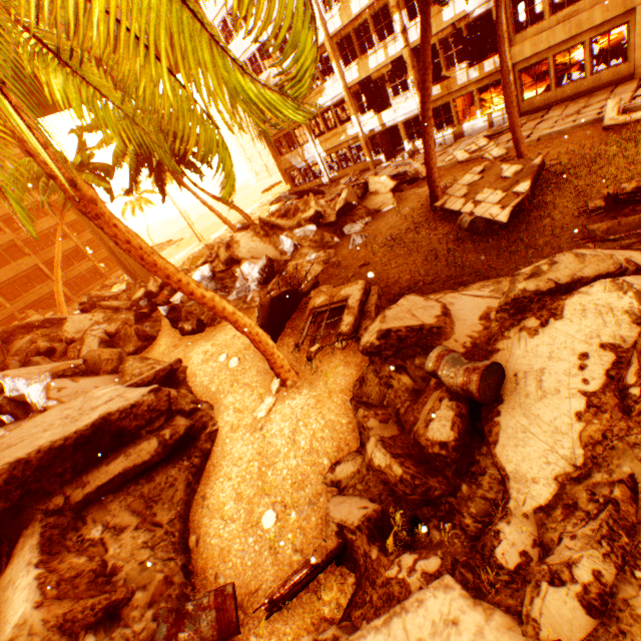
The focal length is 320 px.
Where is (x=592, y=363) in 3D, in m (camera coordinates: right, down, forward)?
(2.82, 0.44, 3.32)

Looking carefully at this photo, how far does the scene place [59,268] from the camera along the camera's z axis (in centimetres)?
2045

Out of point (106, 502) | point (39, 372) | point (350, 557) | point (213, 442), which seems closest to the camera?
point (350, 557)

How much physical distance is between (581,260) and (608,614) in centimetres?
367

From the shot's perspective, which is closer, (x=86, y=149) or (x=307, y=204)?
(x=307, y=204)

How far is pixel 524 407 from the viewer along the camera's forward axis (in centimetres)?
370

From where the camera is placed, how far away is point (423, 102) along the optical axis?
10438 mm

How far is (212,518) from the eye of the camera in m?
5.46

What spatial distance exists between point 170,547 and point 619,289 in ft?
22.2

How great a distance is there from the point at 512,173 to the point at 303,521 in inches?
446

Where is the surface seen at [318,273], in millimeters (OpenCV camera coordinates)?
(-57, -1760, 12109)

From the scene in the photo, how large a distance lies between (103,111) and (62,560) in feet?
20.2

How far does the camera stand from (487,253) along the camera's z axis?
348 inches

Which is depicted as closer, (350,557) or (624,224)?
(350,557)

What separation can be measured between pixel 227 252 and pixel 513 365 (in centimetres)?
1235

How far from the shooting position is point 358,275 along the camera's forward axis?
10.5 m

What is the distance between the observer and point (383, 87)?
25297mm

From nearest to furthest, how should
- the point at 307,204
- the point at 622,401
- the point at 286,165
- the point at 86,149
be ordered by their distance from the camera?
the point at 622,401
the point at 307,204
the point at 86,149
the point at 286,165

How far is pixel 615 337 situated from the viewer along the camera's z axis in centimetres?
325

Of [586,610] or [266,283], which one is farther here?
[266,283]

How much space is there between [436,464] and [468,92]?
2213 centimetres

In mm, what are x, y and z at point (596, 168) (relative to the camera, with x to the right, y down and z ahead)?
(7257, -3991, 8430)

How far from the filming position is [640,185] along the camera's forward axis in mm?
5719
